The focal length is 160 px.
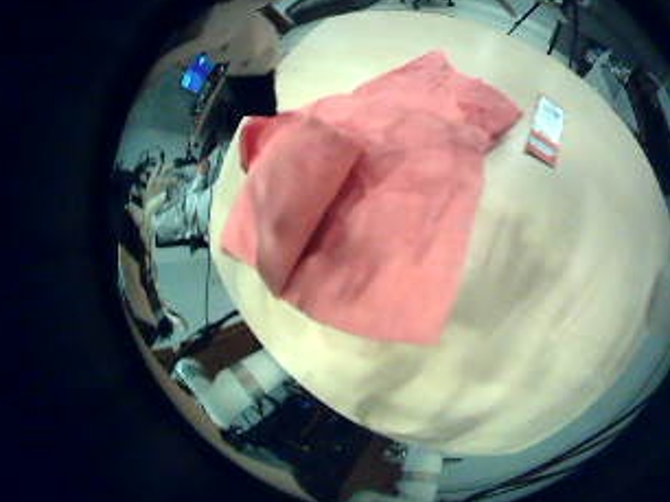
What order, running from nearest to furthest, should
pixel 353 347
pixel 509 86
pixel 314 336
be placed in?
pixel 509 86 → pixel 353 347 → pixel 314 336

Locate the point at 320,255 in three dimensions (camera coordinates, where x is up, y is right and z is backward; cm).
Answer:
(-0.3, -1.1, -12.7)

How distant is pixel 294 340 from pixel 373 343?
0.16m

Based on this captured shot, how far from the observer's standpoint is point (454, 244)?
99 millimetres

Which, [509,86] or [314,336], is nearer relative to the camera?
[509,86]

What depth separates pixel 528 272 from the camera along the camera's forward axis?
0.273 feet

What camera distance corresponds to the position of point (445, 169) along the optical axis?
3.47 inches

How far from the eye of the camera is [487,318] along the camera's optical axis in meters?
0.12

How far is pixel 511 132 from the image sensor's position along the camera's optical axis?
65 mm

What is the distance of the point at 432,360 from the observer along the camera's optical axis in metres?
0.16

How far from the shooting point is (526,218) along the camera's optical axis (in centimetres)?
7.7

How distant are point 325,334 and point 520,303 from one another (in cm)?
25.1

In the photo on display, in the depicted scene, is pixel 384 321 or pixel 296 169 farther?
pixel 384 321

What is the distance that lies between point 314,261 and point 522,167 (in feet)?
0.68

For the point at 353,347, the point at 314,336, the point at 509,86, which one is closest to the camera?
the point at 509,86

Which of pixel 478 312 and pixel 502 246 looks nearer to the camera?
pixel 502 246

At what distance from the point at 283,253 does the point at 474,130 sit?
0.583 feet

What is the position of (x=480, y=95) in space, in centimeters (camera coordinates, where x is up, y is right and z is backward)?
(13.9, 11.5, -6.2)

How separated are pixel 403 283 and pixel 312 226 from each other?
0.08 m

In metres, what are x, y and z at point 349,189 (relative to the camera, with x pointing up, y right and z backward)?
(0.042, 0.008, -0.110)

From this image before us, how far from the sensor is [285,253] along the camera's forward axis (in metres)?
0.12

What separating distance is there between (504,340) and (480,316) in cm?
4.8

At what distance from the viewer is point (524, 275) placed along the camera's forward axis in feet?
0.28
